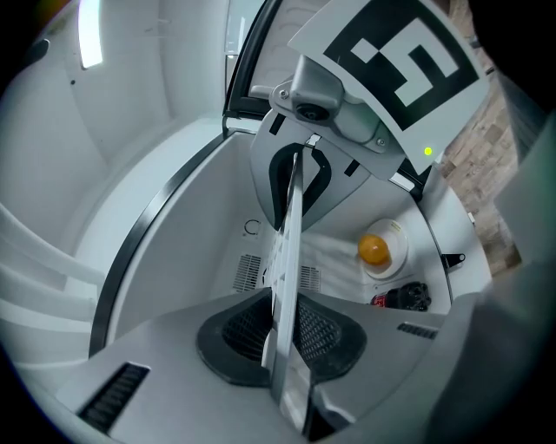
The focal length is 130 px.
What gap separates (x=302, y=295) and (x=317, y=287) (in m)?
0.240

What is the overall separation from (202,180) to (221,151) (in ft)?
0.197

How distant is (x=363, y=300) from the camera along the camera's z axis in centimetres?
27.9

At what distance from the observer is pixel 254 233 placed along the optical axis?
0.348 metres

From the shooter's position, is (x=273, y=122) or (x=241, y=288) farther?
(x=241, y=288)

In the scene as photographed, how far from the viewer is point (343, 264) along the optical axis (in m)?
0.334

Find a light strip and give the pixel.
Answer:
(89, 39)

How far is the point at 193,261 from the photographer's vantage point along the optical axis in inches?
6.55

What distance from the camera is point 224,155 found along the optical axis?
19.1 cm

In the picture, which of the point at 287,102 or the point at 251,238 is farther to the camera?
the point at 251,238

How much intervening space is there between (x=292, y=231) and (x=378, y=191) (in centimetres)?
25.0

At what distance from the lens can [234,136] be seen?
0.688 feet

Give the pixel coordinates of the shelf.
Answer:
(282, 347)

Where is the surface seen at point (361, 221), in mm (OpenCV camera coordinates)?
(210, -2, 299)

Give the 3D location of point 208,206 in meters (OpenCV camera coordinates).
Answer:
(-0.106, -0.024, 0.183)

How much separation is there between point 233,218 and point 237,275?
13.8 centimetres

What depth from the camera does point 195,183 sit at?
0.137 metres

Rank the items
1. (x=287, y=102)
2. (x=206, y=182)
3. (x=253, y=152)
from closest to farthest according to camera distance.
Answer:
(x=287, y=102)
(x=253, y=152)
(x=206, y=182)

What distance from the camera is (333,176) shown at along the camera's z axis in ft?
0.308
